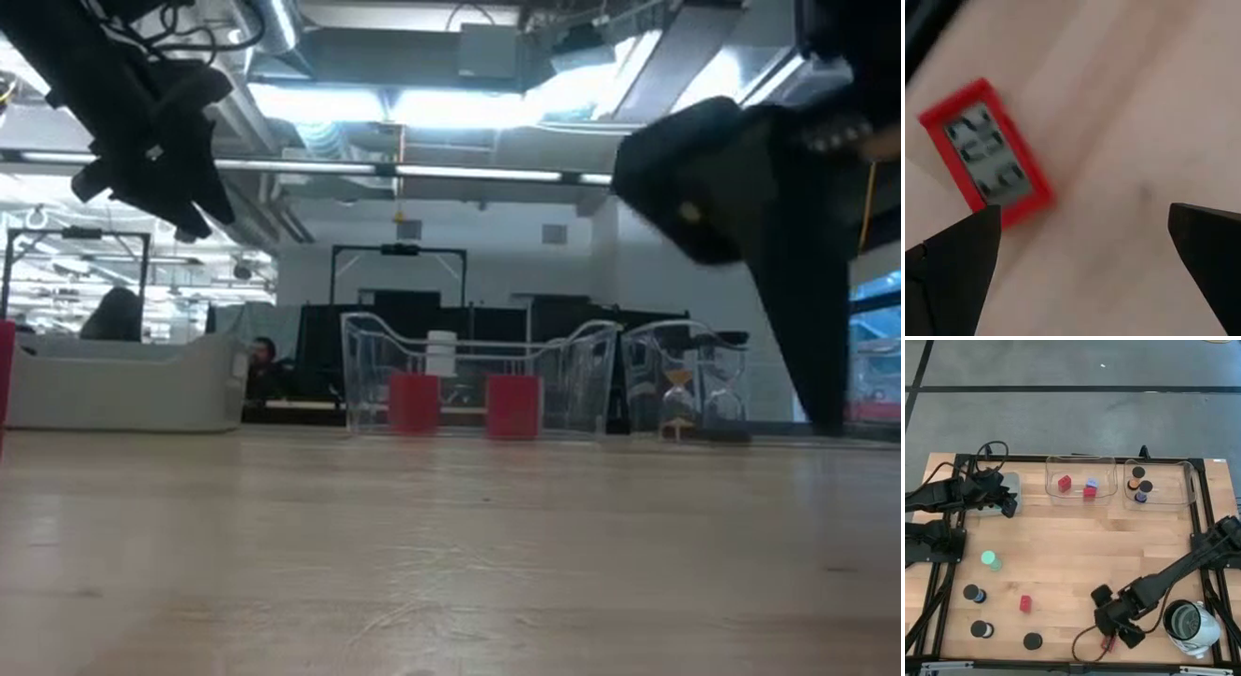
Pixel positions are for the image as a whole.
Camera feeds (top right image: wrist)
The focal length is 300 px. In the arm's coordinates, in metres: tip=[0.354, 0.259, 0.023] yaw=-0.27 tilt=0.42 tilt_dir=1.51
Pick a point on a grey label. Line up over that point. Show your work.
Grey label: pixel (987, 168)
Going straight down, the gripper lands at: (1089, 210)
Error right in the image ≈ -0.044 m
Error up in the image ≈ 0.019 m
Image right, in the arm's axes = (cos(yaw), sin(yaw)) = (cos(-0.27), sin(-0.27)) = (0.964, -0.267)
Image up, in the arm's axes = (-sin(yaw), cos(yaw)) = (0.267, 0.964)
Move = error right × image right + error up × image up = -0.044 × (0.964, -0.267) + 0.019 × (0.267, 0.964) = (-0.037, 0.030) m
New position = tip + move = (0.354, 0.259) + (-0.037, 0.030) = (0.317, 0.289) m
Distance to move = √((-0.037)² + 0.030²) = 0.048 m
Already lined up (within 0.02 m)? 0.048 ≥ 0.02, so no
